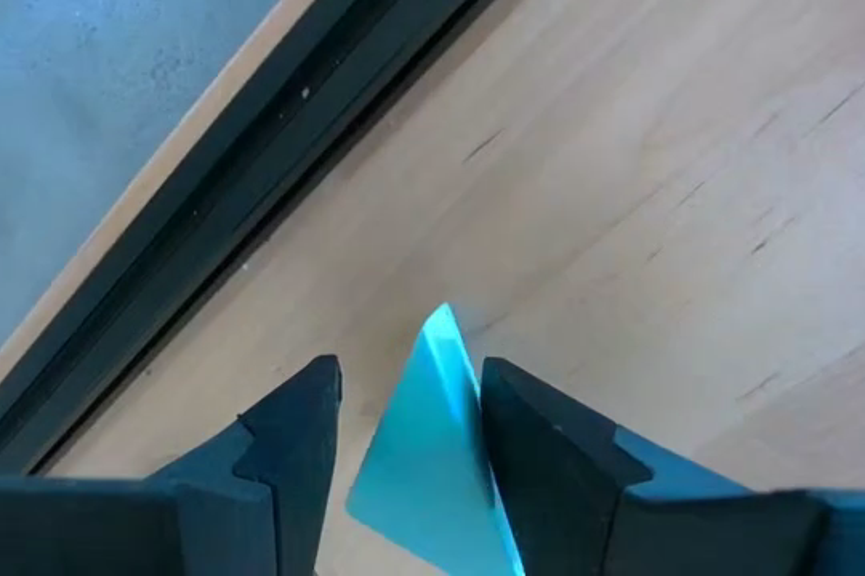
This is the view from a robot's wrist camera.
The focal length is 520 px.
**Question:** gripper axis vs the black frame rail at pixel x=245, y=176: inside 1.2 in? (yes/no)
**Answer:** no

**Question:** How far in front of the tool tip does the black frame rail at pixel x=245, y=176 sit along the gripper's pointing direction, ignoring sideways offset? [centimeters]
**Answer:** 1.3 cm

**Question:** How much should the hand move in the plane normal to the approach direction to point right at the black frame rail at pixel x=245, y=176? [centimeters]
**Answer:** left by 3.5 cm; up by 4.1 cm

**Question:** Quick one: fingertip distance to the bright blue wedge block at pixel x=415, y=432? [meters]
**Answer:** 0.012 m

